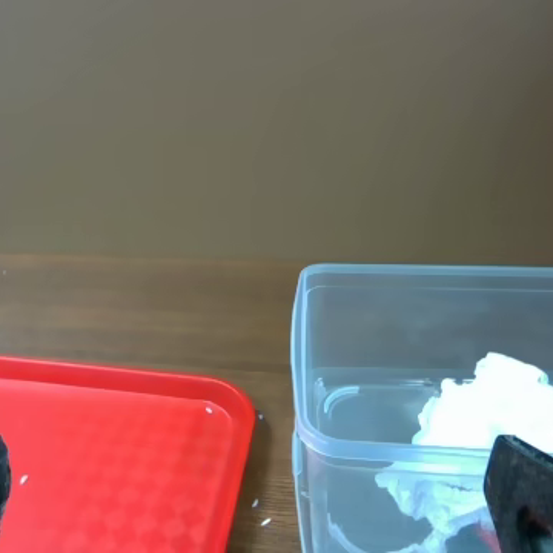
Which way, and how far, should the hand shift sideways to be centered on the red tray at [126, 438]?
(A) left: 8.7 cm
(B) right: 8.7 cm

(A)

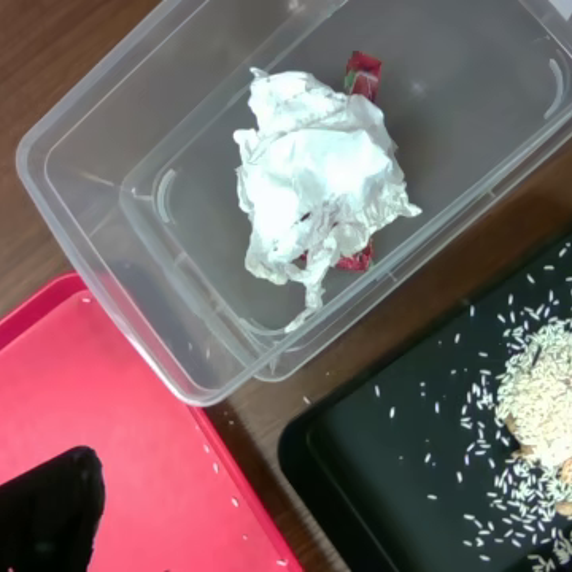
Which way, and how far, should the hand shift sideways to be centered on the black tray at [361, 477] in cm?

Right: 0.8 cm.

